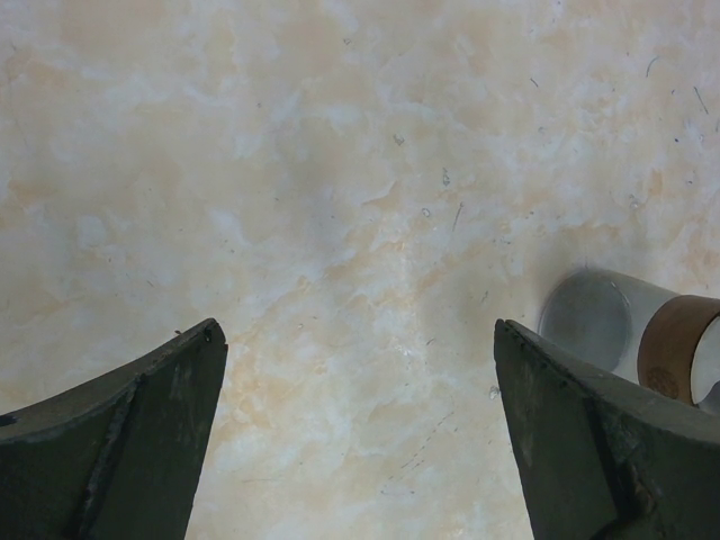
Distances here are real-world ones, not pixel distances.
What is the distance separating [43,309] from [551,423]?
23.9 cm

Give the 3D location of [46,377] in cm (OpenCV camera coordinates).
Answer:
(-15.6, 5.4, 24.0)

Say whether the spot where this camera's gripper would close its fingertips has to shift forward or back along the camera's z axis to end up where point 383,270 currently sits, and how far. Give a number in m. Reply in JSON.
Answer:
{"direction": "forward", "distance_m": 0.145}

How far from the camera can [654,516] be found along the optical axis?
6.9 centimetres

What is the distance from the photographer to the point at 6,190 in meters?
0.229

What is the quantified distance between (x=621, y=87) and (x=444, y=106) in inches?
5.61

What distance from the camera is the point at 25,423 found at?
0.238 feet

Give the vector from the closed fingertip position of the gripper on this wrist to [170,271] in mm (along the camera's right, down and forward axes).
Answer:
(-100, -18, 106)

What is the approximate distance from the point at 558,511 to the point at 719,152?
392 mm

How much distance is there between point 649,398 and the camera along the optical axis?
88 millimetres

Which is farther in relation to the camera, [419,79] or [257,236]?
[419,79]

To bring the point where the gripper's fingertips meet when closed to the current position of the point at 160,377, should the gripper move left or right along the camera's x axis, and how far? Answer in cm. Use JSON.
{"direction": "left", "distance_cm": 4.1}

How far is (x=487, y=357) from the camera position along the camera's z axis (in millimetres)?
322

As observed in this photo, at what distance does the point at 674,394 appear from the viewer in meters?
0.246

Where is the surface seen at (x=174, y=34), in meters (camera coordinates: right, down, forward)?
(-0.095, -0.121, 0.248)

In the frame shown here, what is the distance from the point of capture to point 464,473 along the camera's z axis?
1.059ft

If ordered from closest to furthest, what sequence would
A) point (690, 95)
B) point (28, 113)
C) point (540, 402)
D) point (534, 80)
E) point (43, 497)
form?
point (43, 497) < point (540, 402) < point (28, 113) < point (534, 80) < point (690, 95)

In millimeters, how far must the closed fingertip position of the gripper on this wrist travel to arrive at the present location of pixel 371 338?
147

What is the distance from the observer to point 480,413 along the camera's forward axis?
0.323m

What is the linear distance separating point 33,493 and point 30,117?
0.229 metres

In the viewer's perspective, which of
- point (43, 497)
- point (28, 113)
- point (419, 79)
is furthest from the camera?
point (419, 79)

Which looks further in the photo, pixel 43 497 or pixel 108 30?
pixel 108 30

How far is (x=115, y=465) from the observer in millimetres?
81

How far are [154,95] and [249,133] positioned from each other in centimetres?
5.0

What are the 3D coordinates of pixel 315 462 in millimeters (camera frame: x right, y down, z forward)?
(-26, 115, 289)

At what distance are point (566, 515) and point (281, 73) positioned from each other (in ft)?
0.807
